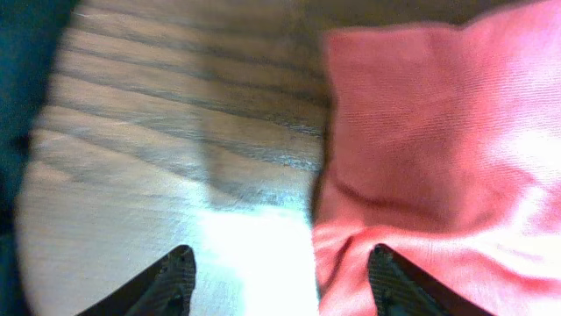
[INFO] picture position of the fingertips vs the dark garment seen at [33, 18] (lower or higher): lower
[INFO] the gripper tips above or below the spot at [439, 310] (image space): above
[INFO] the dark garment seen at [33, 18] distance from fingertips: 123 millimetres
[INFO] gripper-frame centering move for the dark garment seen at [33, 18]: left 89 millimetres; up 72 millimetres
